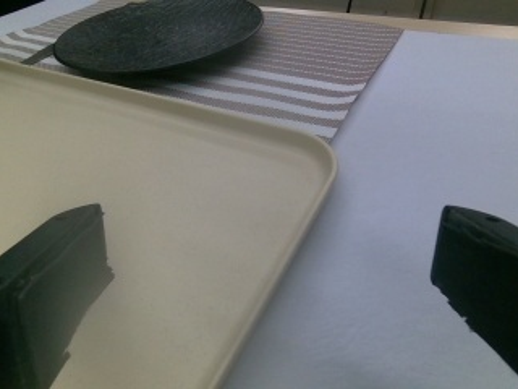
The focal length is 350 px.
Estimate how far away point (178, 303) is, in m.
0.157
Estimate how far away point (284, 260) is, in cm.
15.5
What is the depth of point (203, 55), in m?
0.298
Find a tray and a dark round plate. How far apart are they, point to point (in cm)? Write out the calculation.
Tray: at (25, 141), depth ~ 25.1 cm
Dark round plate: at (154, 36), depth ~ 36.6 cm
Offset in the image plane ~ 14.4 cm
Depth offset = 36.6 - 25.1 = 11.5 cm
Total distance = sqrt(offset in the image plane**2 + depth offset**2) = sqrt(14.4**2 + 11.5**2) = 18.4 cm
